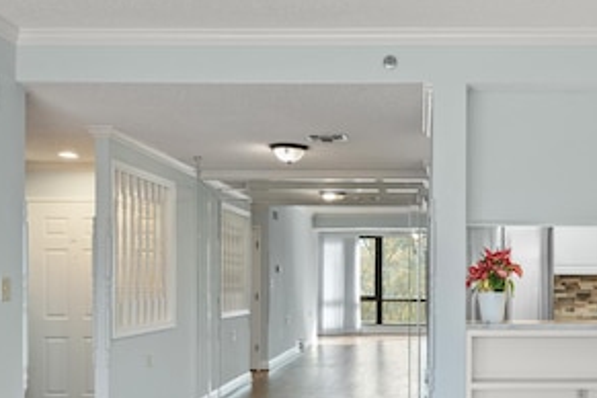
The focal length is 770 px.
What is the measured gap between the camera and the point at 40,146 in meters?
6.89

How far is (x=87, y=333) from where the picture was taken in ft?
25.1

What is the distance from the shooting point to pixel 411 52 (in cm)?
447

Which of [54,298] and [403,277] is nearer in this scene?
[54,298]

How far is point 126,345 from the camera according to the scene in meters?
6.31

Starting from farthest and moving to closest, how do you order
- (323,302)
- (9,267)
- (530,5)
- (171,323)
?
(323,302), (171,323), (9,267), (530,5)

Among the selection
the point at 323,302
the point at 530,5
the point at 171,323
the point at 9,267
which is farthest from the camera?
the point at 323,302

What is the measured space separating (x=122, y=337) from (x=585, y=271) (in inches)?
143

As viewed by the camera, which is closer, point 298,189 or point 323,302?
point 298,189

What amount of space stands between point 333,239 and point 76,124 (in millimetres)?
9520

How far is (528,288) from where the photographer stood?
5.62m

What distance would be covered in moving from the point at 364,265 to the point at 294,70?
11.9 meters

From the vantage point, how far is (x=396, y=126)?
18.4 ft

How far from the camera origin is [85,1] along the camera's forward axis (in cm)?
429

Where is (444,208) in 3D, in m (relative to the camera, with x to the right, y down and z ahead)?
(0.83, 0.05, 4.33)

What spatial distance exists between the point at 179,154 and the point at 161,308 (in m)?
1.39

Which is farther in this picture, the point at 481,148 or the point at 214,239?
the point at 214,239

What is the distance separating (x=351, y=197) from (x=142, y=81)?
13.9 feet

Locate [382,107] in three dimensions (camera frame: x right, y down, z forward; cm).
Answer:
(56, -59, 505)

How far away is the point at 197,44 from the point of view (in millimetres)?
4691

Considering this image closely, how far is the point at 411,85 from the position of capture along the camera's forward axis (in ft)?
14.8

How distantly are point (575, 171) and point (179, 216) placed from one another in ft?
13.8

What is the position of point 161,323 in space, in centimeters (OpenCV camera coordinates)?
(-121, 113, 711)
